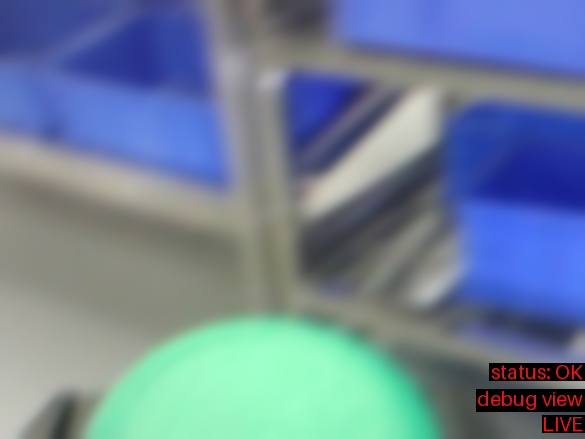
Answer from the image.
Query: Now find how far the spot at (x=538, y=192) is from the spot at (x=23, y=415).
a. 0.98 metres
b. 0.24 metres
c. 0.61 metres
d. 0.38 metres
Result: a
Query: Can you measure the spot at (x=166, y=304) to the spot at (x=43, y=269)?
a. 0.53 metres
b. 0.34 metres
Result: b
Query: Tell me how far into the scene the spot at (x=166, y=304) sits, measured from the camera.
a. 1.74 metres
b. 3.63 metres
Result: a
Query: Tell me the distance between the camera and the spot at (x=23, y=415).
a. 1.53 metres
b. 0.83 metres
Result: a
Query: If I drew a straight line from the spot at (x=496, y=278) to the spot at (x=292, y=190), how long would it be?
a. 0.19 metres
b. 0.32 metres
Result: b
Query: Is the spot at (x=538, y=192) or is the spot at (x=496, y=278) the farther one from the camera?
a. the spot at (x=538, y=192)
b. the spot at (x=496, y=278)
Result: a
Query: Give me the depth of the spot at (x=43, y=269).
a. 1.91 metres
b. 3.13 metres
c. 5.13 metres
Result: a
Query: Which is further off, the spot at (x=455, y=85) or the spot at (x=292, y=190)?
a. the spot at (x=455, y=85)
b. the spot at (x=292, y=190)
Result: b
